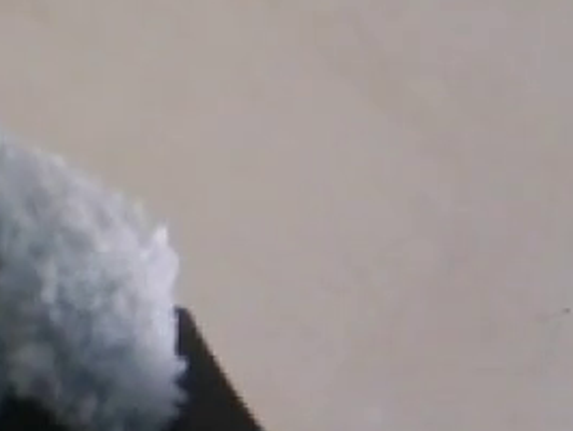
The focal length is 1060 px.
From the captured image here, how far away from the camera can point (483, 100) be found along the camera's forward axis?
1.420ft

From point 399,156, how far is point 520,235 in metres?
0.062

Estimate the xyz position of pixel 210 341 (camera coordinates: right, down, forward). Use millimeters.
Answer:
(-26, 42, 361)

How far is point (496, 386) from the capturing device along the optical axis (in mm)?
424

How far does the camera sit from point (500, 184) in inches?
17.07

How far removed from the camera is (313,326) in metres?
0.383

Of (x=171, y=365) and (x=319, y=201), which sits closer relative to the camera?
(x=171, y=365)

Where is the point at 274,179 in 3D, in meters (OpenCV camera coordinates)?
(-0.004, -0.013, 0.380)

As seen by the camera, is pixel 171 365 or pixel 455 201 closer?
pixel 171 365

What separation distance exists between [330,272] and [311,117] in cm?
5.6

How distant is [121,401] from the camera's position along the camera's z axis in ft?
0.312

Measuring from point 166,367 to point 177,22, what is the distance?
27.6 centimetres

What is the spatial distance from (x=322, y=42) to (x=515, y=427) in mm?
161

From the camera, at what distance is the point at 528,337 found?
0.434m

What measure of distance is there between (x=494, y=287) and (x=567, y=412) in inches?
2.23

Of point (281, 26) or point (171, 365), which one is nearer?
point (171, 365)

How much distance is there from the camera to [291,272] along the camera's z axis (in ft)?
1.248

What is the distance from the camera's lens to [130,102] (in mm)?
352

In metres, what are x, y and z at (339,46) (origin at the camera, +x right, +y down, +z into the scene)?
(0.020, -0.063, 0.399)

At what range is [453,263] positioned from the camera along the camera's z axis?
1.371ft

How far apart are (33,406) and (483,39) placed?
36.8 cm
